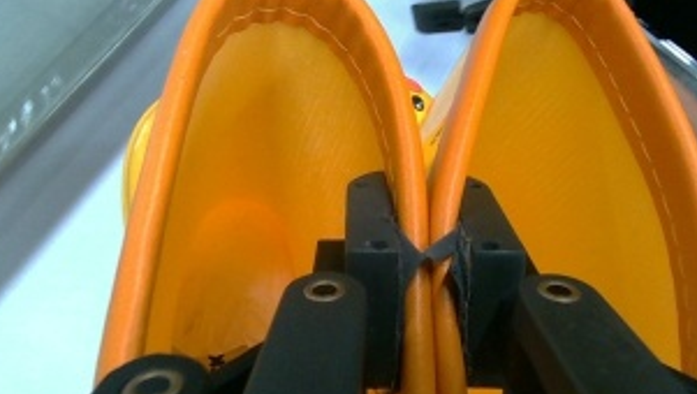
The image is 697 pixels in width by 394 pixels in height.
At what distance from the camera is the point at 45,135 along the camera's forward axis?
33.2 cm

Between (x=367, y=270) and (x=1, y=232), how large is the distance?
1.010 ft

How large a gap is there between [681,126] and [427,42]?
0.31 metres

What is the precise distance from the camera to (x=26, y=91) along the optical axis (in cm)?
33.3

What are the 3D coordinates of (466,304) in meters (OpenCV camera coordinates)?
(0.020, 0.018, 0.084)

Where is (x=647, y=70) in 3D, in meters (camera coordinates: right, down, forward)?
(0.102, -0.043, 0.166)

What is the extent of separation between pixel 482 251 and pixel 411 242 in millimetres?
15

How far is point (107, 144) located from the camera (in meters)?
0.34

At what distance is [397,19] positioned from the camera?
44.2 cm

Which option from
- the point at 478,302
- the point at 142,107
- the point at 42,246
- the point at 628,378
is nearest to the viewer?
the point at 628,378

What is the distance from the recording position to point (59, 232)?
0.32 m

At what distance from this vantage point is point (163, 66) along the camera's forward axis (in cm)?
36.8

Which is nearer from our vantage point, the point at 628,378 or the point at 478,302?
the point at 628,378

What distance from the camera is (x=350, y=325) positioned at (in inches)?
2.69

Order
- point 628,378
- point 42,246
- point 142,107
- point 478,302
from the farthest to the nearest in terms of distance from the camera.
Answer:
point 142,107, point 42,246, point 478,302, point 628,378

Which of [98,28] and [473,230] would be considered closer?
[473,230]

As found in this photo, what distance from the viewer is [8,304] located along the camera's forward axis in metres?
0.30

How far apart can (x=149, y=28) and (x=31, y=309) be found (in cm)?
20.3

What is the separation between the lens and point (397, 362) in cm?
8.5

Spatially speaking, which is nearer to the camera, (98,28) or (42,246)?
(42,246)

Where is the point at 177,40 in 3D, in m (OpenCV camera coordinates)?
(-0.123, -0.112, 0.376)

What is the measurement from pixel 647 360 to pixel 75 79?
1.212 ft

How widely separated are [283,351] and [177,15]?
0.37 meters
